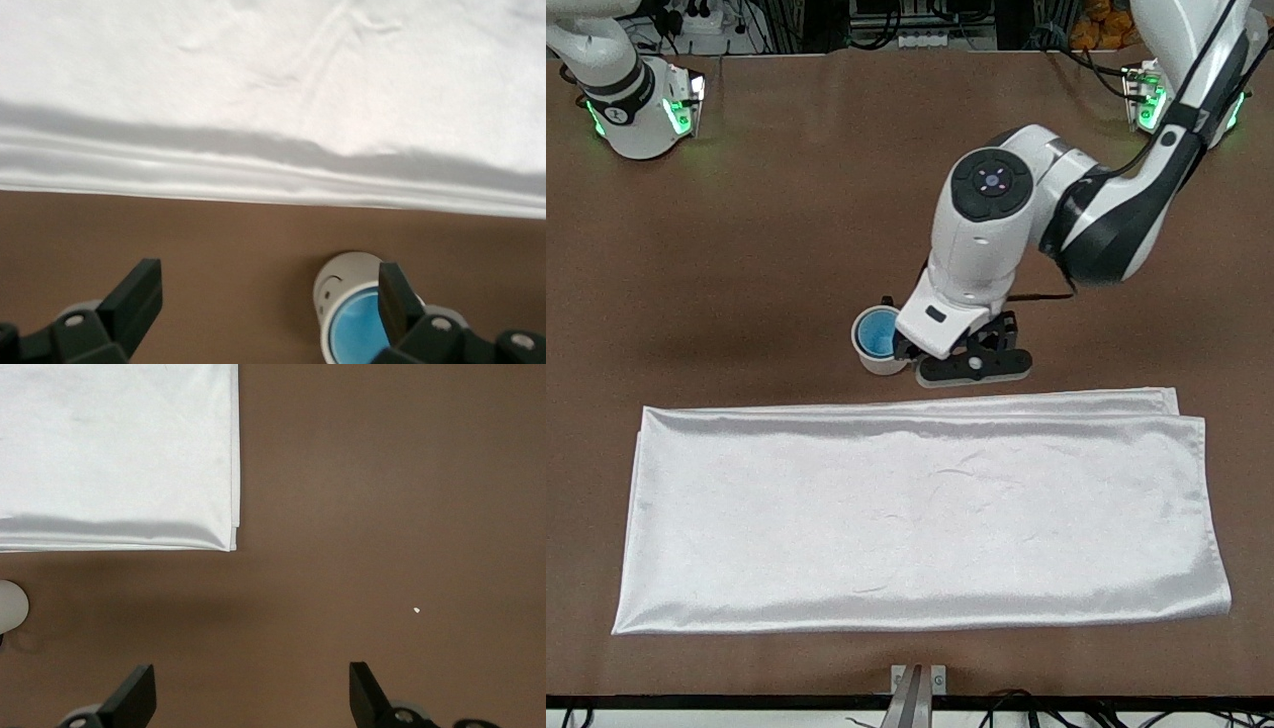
Measured against the claw, the mug @ <341, 281> lies right.
In the wrist camera view, aligning the jaws with the blue cup @ <361, 337> takes a move of 6.5 centimeters to the right and 11.1 centimeters down.
To be level with the mug @ <341, 281>, the gripper must still advance 16.2 centimeters.
Along the camera's viewing axis, the blue cup @ <361, 337> is 29.9 centimeters out.
